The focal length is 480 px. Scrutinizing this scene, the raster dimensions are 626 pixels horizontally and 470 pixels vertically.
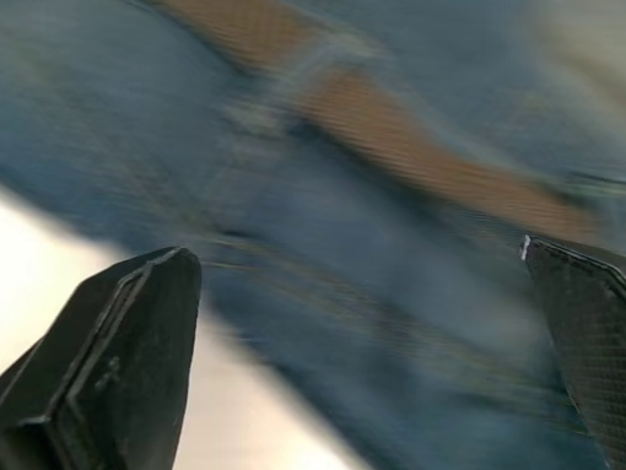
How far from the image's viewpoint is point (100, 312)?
0.219ft

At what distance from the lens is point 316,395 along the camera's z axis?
15.3cm

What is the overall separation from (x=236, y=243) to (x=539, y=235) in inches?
3.87

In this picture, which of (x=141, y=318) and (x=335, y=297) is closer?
(x=141, y=318)

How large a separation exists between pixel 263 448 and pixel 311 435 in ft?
0.050

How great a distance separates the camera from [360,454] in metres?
0.152

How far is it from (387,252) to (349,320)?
2.6cm

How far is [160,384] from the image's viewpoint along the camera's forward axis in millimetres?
76

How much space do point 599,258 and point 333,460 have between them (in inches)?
4.30

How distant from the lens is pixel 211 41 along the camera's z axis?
0.573ft

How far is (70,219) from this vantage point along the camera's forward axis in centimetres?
15.9

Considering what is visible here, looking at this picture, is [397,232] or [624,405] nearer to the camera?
[624,405]

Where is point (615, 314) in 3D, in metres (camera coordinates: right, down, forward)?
(0.044, 0.012, 0.069)

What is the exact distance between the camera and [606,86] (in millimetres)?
192

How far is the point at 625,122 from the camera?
0.609ft

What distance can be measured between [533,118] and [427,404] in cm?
11.5

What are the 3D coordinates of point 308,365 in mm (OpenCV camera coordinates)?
(-1, 41, 154)

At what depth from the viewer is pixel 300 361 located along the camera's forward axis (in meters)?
0.154

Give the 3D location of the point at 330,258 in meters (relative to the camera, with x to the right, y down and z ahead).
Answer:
(0.006, 0.007, 0.158)

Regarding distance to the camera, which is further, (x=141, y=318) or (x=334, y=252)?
(x=334, y=252)
